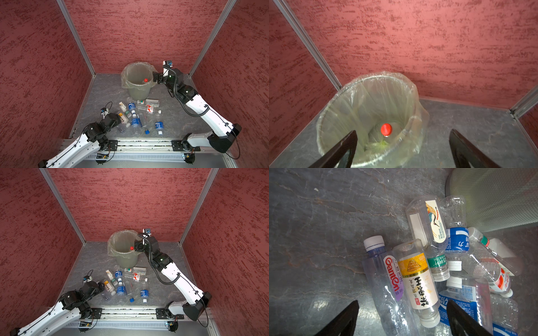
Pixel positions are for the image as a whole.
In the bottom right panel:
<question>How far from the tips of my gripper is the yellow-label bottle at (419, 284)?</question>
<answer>Around 7.0 cm to the yellow-label bottle at (419, 284).</answer>
